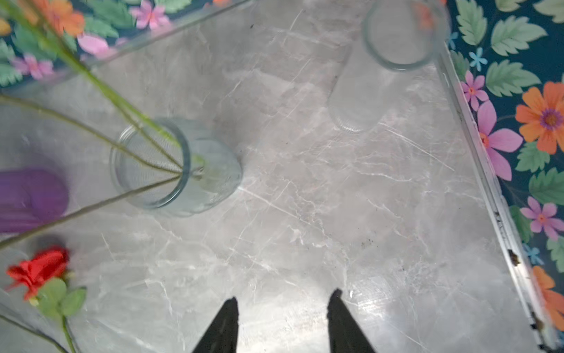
i need the depth for pixel <90, 221>
Measure in millimeters. Answer in JSON. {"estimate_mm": 423}
Distance from camera: which is greater, pixel <151, 116> or pixel <514, 94>? Answer in JSON. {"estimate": "pixel <151, 116>"}
distance from camera to pixel <277, 10> (millimeters)? Answer in JSON. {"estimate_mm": 409}
What's the camera's distance to pixel <90, 235> (millimeters)? Answer in JSON. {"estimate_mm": 422}
